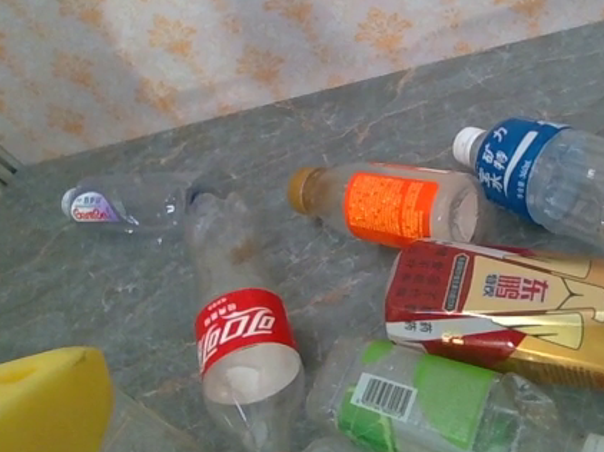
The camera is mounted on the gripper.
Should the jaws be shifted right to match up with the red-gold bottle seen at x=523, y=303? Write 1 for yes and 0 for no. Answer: 1
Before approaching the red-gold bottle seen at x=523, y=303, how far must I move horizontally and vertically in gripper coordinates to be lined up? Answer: right: 7 centimetres / down: 12 centimetres
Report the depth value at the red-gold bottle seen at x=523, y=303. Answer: 28 centimetres
